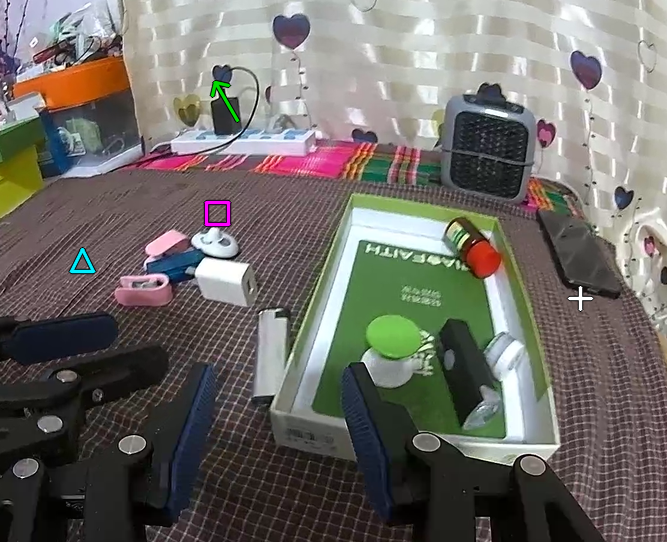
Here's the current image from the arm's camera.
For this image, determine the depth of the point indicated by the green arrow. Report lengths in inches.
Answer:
That's 24.4 inches.
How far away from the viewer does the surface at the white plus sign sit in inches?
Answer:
Its depth is about 11.3 inches.
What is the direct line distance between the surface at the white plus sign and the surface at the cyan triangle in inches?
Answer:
The distance is about 19.3 inches.
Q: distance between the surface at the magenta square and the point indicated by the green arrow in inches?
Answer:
I get 15.2 inches.
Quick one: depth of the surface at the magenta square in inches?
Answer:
It's 15.5 inches away.
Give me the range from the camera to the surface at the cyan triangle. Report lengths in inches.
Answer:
Looks like 12.4 inches.
